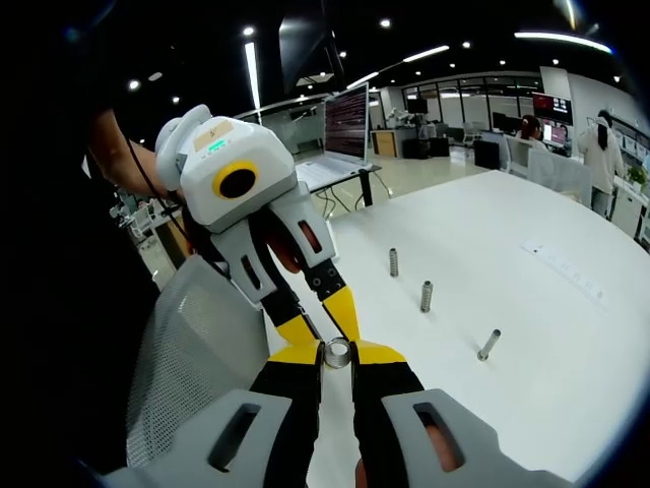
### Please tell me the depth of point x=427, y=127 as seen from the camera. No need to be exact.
Measured from the camera, point x=427, y=127 is 14 feet away.

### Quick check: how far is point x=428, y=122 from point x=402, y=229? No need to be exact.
From point x=428, y=122 to point x=402, y=229 it is 17 feet.

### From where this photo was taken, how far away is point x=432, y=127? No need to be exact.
The estimated depth of point x=432, y=127 from the camera is 14 feet.

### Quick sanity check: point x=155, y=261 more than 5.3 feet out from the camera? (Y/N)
Y

